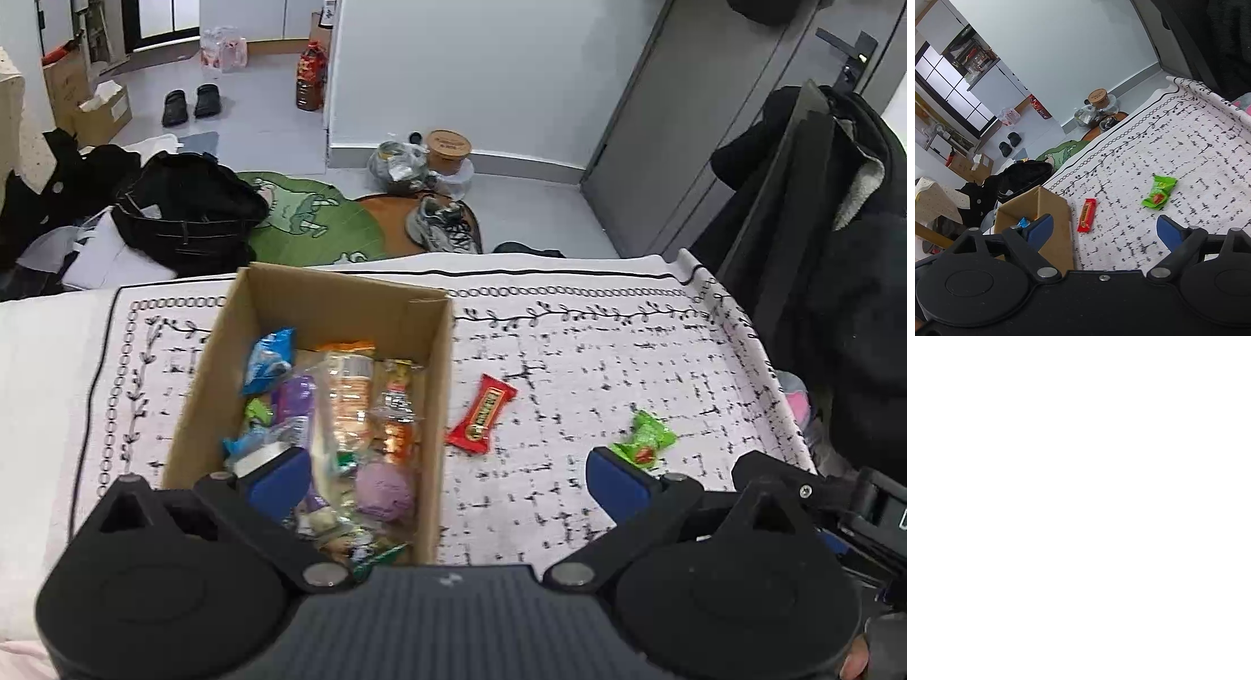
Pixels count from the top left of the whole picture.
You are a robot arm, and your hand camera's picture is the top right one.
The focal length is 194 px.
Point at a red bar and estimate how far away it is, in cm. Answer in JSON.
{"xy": [1087, 218], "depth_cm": 35.7}
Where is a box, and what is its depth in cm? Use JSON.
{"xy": [1053, 207], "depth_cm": 34.7}
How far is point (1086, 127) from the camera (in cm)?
131.0
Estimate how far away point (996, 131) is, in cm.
245.1
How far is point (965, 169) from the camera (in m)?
1.617
